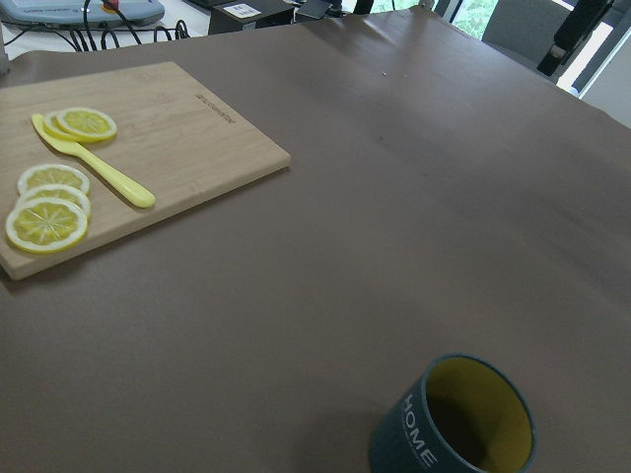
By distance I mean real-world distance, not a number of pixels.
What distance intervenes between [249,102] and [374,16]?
2.087 ft

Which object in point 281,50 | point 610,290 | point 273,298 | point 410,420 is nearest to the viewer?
point 410,420

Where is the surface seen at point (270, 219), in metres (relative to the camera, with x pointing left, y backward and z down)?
(0.050, -0.505, -0.021)

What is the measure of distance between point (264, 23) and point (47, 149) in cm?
71.9

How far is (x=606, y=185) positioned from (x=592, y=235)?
213 millimetres

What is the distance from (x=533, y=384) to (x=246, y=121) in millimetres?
451

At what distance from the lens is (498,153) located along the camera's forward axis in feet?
2.66

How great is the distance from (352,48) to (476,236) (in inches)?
20.81

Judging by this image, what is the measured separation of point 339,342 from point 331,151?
1.023 feet

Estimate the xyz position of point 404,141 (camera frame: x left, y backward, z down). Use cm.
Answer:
(-14.2, -72.9, -15.5)

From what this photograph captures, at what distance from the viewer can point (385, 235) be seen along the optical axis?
549 mm

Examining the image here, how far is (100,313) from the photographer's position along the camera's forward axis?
36.6 centimetres

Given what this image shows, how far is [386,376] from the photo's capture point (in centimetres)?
41.0

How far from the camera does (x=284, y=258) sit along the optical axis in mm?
472

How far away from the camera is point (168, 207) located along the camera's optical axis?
0.45 meters

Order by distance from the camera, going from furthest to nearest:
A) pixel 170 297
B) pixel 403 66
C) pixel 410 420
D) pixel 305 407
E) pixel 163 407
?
pixel 403 66
pixel 170 297
pixel 305 407
pixel 163 407
pixel 410 420

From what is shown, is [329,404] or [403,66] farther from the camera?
[403,66]

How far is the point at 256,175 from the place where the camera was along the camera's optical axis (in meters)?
0.54

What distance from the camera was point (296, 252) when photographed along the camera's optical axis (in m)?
0.48

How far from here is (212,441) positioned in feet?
1.07

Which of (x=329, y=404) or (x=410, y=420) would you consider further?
(x=329, y=404)

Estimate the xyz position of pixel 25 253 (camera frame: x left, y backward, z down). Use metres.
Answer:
(0.230, -0.361, 0.012)

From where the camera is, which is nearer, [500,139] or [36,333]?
[36,333]
